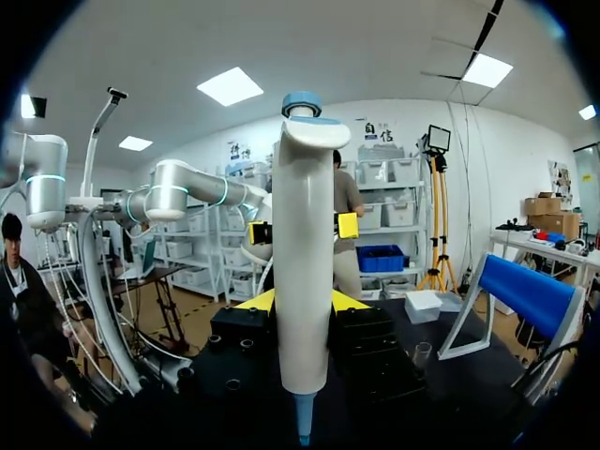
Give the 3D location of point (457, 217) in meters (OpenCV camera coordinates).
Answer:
(1.942, -0.029, 1.960)

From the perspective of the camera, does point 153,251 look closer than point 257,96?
Yes

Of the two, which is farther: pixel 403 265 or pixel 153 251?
pixel 403 265

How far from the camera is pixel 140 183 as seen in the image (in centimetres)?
373.5

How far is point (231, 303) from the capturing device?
7.599ft

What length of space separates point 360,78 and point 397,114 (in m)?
0.73

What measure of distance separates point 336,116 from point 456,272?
103.29 inches

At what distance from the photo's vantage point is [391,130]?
2168 millimetres

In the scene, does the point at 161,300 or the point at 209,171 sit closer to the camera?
the point at 161,300

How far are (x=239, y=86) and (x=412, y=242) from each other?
2741mm

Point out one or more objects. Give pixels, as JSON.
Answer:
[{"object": "pipette", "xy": [302, 271]}]

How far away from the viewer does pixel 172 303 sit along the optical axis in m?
1.25

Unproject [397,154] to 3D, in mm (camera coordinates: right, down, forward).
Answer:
(1142, -799, 2147)

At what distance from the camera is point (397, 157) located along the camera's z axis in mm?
2144

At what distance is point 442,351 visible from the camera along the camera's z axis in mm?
303

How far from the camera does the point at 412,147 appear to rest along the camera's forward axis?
6.903 ft

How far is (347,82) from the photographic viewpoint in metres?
1.89

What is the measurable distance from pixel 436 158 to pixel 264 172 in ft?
5.98
